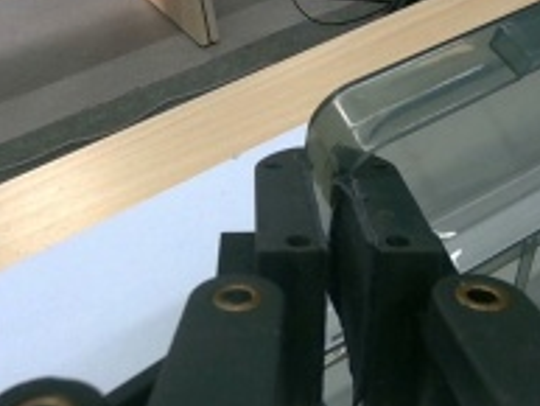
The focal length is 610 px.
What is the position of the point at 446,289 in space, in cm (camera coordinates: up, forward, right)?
(-1.0, 7.2, 2.1)

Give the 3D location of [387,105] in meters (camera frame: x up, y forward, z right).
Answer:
(0.018, 0.107, 0.021)

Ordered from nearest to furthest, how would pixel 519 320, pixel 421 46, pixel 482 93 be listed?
pixel 519 320 < pixel 482 93 < pixel 421 46

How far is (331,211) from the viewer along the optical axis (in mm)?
99

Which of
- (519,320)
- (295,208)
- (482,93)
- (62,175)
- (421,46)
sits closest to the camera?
(519,320)

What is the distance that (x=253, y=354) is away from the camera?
63mm

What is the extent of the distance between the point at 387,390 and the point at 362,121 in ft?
0.15

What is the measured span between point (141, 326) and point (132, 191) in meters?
0.12

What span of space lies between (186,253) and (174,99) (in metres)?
1.34

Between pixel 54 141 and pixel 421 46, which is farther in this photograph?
pixel 54 141

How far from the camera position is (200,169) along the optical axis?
369 mm

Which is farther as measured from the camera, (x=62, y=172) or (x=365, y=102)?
(x=62, y=172)

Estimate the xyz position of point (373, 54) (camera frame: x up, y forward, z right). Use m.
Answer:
(0.108, 0.436, 0.075)

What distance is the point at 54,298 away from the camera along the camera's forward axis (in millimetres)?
285

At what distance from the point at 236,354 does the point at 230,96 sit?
369mm

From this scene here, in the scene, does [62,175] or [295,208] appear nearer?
[295,208]

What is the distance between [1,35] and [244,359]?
219.7 cm

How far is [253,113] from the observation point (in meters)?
0.40

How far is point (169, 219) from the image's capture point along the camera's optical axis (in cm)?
31.2

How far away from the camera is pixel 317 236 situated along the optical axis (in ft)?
0.27

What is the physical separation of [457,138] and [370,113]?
0.03 meters

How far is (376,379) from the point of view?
8.2 centimetres

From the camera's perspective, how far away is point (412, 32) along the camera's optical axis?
453 millimetres
